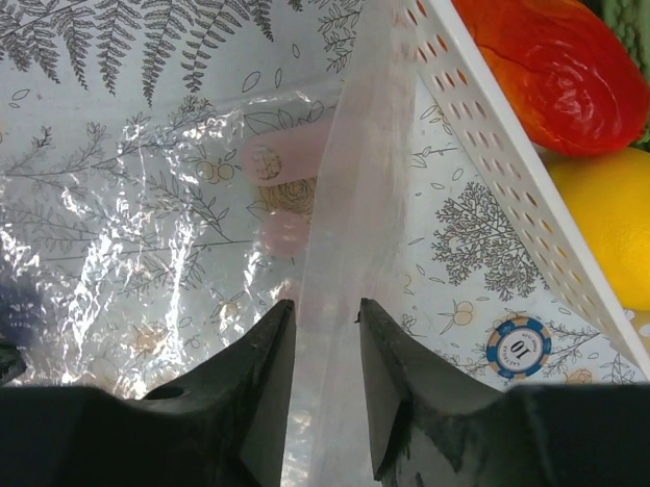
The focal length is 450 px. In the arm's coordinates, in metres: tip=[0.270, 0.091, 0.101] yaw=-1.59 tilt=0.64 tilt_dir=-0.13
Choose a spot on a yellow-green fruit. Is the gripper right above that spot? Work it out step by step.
Yellow-green fruit: at (643, 224)
Where the gripper would land: (314, 244)
Offset right in the image ≈ 0.137 m
Offset up in the image ≈ 0.020 m
Image right, in the arm's axes = (cos(yaw), sin(yaw)) = (cos(-1.59), sin(-1.59)) = (-0.019, -1.000)
Image up, in the arm's axes = (-sin(yaw), cos(yaw)) = (1.000, -0.019)
Move = offset right × image right + offset up × image up = 0.137 × (-0.019, -1.000) + 0.020 × (1.000, -0.019) = (0.017, -0.137) m
New position = tip + move = (0.270, 0.091) + (0.017, -0.137) = (0.287, -0.046) m
Distance to move = √(0.017² + (-0.137)²) = 0.138 m
Lined up (within 0.02 m)? 0.138 ≥ 0.02, so no
